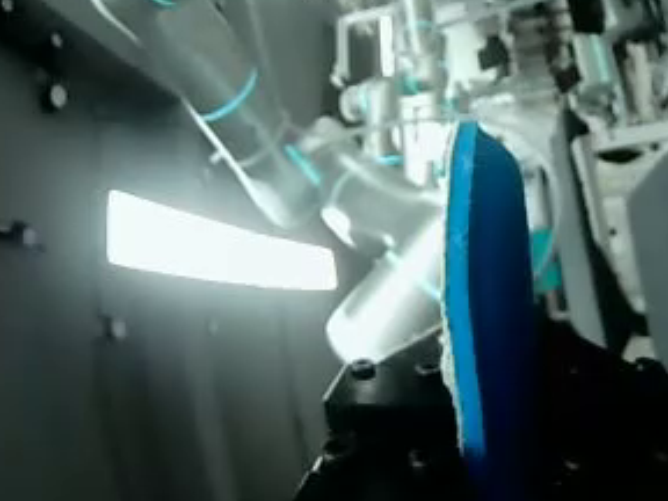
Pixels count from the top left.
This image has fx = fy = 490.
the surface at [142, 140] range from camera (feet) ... 9
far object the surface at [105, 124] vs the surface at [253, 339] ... surface at [253, 339]
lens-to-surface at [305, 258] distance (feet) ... 11
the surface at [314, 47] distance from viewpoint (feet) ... 15
